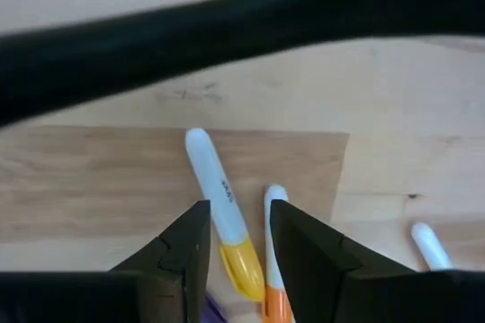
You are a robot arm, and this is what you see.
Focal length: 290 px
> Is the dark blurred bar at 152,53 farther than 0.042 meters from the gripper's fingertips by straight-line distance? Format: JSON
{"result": true}
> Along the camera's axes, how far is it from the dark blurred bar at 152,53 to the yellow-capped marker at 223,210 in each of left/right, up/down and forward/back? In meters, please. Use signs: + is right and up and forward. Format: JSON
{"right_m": 0.025, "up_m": -0.058, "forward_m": 0.017}
